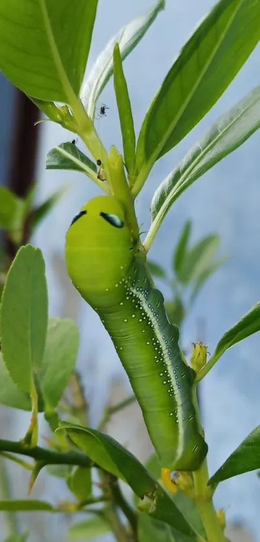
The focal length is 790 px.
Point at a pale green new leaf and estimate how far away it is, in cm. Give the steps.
Location: (124, 113)
Edges: (116, 43), (130, 185)
Apparent size = √((130 - 116)² + (185 - 43)²) = 143 px
Actual size ≈ 3.4 cm
Depth = focal length × actual size / apparent size = 790 × 3.4 / 143 = 18.8 cm
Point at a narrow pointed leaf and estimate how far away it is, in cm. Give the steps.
Location: (128, 473)
Edges: (60, 422), (192, 531)
Apparent size = √((192 - 60)² + (531 - 422)²) = 171 px
Actual size ≈ 4.3 cm
Depth = focal length × actual size / apparent size = 790 × 4.3 / 171 = 19.9 cm
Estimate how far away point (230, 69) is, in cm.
18.8
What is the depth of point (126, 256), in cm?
19.4
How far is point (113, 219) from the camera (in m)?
0.189
